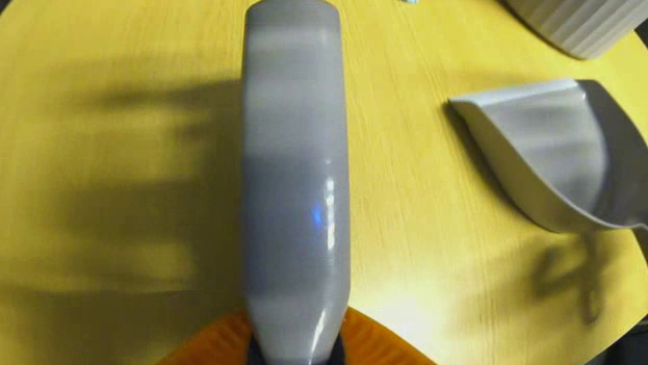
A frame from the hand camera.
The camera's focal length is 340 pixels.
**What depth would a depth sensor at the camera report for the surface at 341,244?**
10.9 centimetres

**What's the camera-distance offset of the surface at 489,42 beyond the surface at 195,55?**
6.5 centimetres

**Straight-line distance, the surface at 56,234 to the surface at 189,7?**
22.9 centimetres

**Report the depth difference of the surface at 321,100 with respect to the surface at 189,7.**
-11.9 centimetres

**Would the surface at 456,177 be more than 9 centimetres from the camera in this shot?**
yes

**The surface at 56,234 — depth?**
15.7 centimetres

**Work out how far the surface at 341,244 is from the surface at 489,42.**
29.8 centimetres

